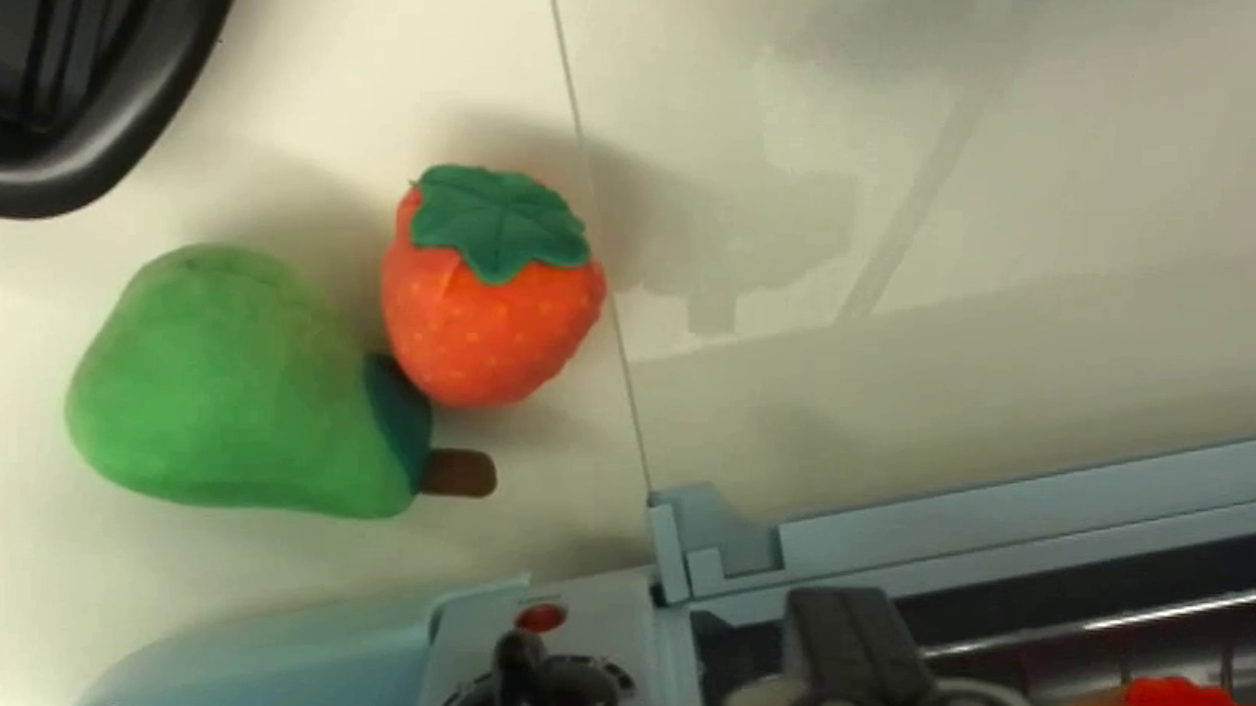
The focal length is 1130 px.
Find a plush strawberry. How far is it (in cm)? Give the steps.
Location: (492, 277)
Edges: (494, 171), (494, 404)
Size in the image = 404 - 171 = 233 px
Physical size ≈ 5.3 cm
Depth = focal length × physical size / size in the image = 1130 × 5.3 / 233 = 25.7 cm
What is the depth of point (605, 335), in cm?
29.8
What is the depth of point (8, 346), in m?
0.298
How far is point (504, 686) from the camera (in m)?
0.231
